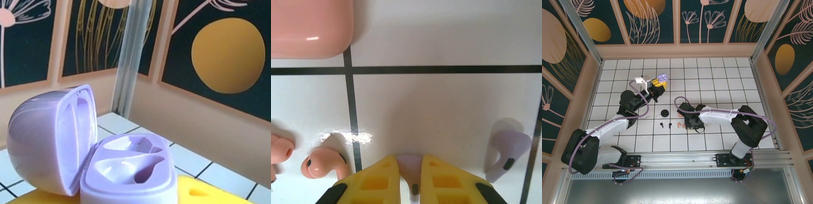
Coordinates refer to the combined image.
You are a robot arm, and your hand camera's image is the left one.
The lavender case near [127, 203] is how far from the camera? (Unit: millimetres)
62 mm
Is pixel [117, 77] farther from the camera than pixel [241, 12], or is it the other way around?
Pixel [117, 77]
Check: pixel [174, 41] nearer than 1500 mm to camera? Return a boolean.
True
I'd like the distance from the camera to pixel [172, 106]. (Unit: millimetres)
871 mm
